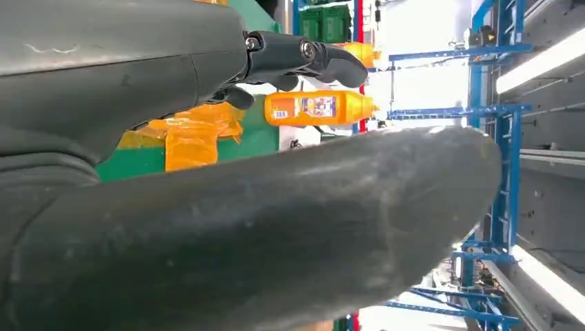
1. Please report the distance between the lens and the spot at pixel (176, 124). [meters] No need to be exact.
0.41 meters.
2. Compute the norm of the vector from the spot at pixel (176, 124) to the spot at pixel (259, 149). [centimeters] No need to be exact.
30 centimeters.
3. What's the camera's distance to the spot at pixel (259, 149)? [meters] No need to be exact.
0.69 meters.
